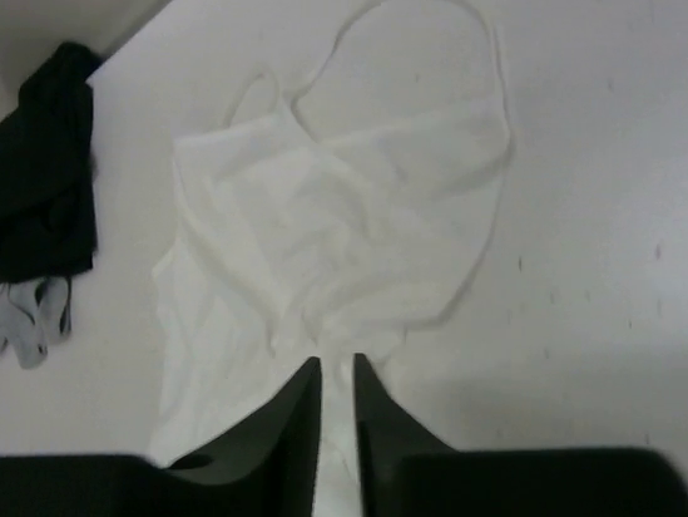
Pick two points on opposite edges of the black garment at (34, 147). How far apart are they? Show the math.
Real size ≈ 19.7 cm
Endpoints: (31, 277), (37, 69)
Size in pixels = sqrt((37 - 31)^2 + (277 - 69)^2) = 208 px
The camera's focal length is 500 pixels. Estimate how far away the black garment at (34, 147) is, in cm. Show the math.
Depth = focal length * real size / size in pixels = 500 * 19.7 / 208 = 47.4 cm
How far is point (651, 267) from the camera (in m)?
0.188
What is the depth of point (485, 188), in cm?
22.9
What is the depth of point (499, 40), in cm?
22.6
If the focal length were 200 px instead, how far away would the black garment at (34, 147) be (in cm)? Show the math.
Depth = focal length * real size / size in pixels = 200 * 19.7 / 208 = 18.9 cm
